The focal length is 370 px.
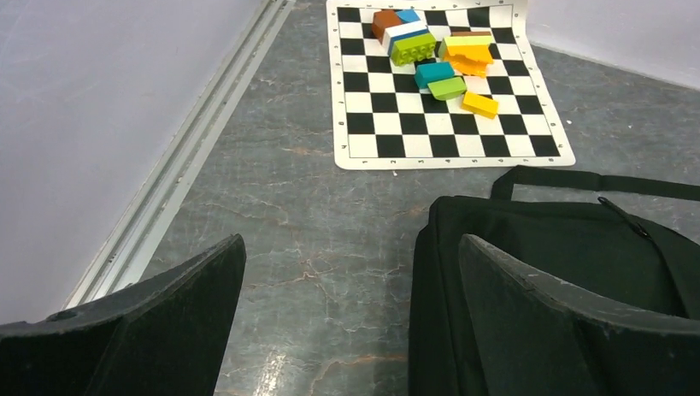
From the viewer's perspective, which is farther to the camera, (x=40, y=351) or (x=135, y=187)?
(x=135, y=187)

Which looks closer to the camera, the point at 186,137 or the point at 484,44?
the point at 186,137

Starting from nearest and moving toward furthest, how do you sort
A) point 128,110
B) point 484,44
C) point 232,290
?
point 232,290 → point 128,110 → point 484,44

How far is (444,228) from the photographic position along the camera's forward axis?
1.142 feet

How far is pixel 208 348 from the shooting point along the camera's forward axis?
0.371ft

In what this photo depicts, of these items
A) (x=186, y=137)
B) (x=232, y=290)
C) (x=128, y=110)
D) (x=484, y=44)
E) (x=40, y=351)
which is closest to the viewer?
(x=40, y=351)

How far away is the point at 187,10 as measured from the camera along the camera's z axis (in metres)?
0.46

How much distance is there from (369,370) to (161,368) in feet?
1.04

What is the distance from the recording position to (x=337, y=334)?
0.38 metres

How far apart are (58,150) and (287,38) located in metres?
0.35

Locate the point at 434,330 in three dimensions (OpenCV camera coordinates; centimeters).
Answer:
(7.3, 11.4, 31.6)

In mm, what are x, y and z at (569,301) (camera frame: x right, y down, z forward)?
(49, 23, 81)

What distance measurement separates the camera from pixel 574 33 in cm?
60.8

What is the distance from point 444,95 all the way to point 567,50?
0.889 feet

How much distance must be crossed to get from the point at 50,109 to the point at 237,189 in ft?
0.61

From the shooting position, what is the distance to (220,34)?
54.8cm

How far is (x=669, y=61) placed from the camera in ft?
1.95

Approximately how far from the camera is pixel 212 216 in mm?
428

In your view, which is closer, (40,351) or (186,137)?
(40,351)

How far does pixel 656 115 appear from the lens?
1.833ft

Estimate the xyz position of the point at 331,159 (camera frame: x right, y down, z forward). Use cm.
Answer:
(-2.4, -4.9, 47.5)

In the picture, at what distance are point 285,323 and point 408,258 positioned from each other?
152 mm

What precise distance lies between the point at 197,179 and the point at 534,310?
0.43 metres
